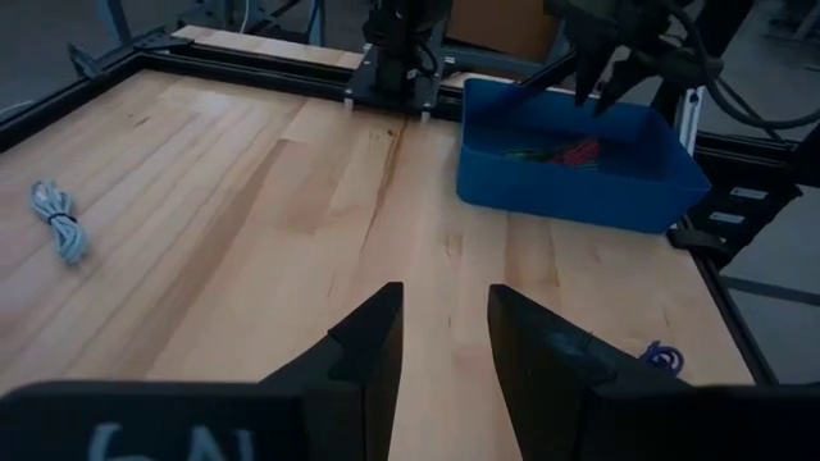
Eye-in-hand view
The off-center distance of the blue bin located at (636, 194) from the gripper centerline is 21.3 cm right.
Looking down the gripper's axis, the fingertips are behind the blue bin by 30.8 cm.
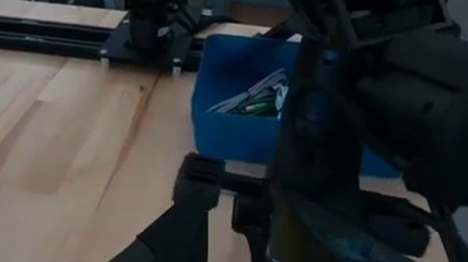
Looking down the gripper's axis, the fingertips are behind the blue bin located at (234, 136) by 31.9 cm.
